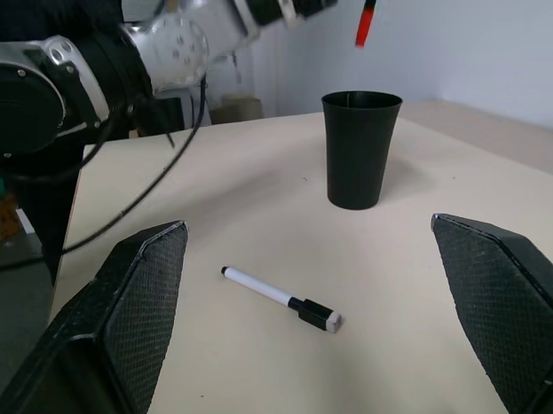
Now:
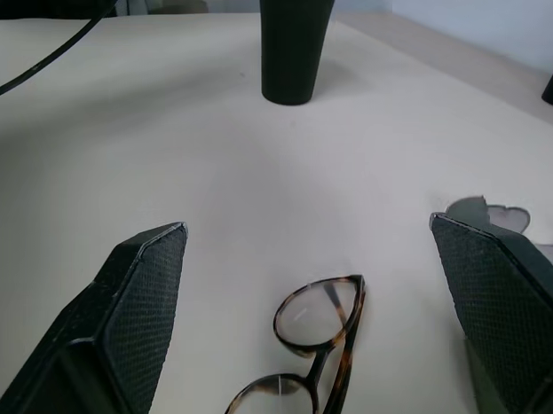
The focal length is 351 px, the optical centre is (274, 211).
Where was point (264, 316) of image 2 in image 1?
out of view
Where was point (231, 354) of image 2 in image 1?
out of view
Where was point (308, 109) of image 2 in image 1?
[375, 212]
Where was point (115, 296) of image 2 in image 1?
on the gripper
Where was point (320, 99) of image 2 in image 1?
[387, 201]
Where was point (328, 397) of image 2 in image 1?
out of view
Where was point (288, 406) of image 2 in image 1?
out of view
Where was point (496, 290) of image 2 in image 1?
on the gripper
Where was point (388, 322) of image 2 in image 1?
out of view
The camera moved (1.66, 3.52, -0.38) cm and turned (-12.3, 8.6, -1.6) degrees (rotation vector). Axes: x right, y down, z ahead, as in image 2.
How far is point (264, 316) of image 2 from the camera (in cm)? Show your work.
In image 1: out of view, so can't triangulate
Estimated depth ≈ 19.3 cm
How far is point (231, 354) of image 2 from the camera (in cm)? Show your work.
In image 1: out of view, so can't triangulate
Estimated depth ≈ 17.4 cm
